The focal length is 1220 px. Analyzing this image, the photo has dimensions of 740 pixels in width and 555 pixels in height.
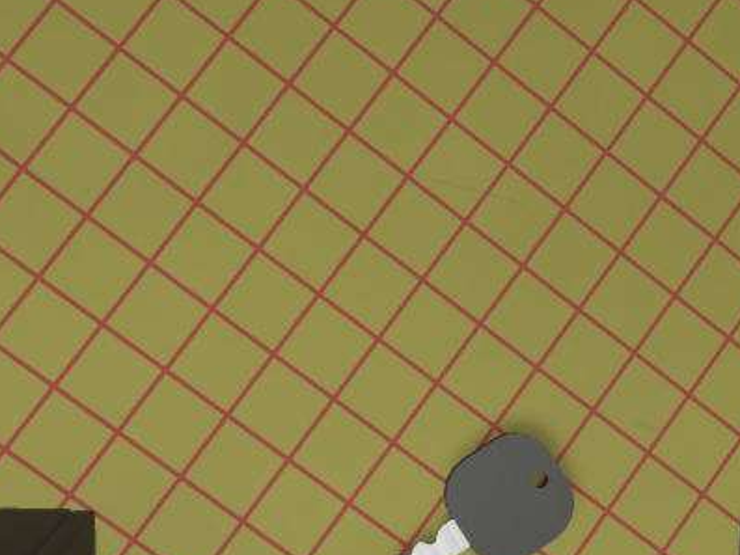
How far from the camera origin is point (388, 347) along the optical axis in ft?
0.925

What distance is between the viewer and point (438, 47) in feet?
0.938

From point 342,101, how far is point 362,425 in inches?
2.95

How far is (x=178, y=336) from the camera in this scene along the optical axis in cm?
27.6

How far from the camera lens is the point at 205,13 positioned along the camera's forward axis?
0.280 m

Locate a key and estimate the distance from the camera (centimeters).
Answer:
(496, 507), 28.0 centimeters

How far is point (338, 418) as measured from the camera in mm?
280

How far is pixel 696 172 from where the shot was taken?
293 millimetres

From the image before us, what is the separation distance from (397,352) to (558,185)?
5.5cm

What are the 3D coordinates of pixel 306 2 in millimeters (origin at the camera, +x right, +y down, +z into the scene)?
(-14, -63, 283)

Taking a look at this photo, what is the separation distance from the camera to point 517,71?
28.8 cm

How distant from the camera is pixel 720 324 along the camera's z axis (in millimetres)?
292

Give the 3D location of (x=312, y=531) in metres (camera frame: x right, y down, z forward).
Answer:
(-0.013, 0.058, 0.278)

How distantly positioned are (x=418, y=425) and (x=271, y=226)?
5.7cm
